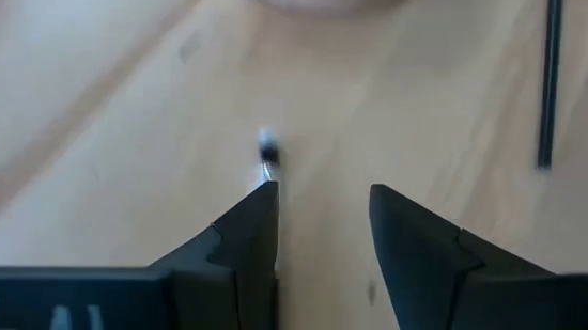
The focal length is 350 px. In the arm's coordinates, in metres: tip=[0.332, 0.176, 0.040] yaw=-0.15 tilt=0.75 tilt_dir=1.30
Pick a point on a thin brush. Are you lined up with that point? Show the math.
Thin brush: pixel (268, 159)
Spot straight below the gripper: (315, 221)
Gap right in the picture ≈ -0.020 m
Gap up in the picture ≈ 0.025 m
Picture right, in the arm's axes = (cos(yaw), sin(yaw)) = (cos(-0.15), sin(-0.15)) = (0.989, -0.149)
Picture up, in the arm's axes = (-sin(yaw), cos(yaw)) = (0.149, 0.989)
Move = gap right × picture right + gap up × picture up = -0.020 × (0.989, -0.149) + 0.025 × (0.149, 0.989) = (-0.016, 0.028) m
New position = tip + move = (0.332, 0.176) + (-0.016, 0.028) = (0.316, 0.204) m
Distance to move = √((-0.016)² + 0.028²) = 0.032 m
Lined up (within 0.02 m)? 0.032 ≥ 0.02, so no
